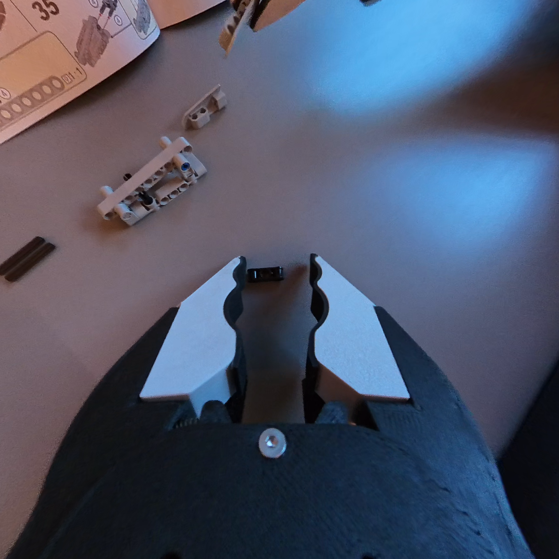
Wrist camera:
Input: Tell me the distance between the small black connector at (265,273) and the table at (302,181). (in millimeters) Format: JSON
Output: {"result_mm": 76}
Input: In this image, which is closer: the spot at pixel (390,162) or the spot at pixel (101,246)? Format: JSON
Output: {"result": "spot at pixel (101,246)"}
Input: How much more distant from the viewpoint is the spot at pixel (407,110) than the spot at pixel (193,204) in millimeters? Format: JSON
Output: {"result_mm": 25}
Input: From this vantage point, how far off is the small black connector at (265,273) in millimeters? Format: JSON
Output: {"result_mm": 149}
Input: Would you say the spot at pixel (369,458) or the table at (302,181) is farther from the camera? Format: JSON
Output: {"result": "table at (302,181)"}
Input: How far does the spot at pixel (276,177) lie from the point of view of this shot in millimeters? Format: JSON
Output: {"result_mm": 171}
Input: What is the depth value of the spot at pixel (135,204) in millimeters? Format: JSON
Output: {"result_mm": 153}
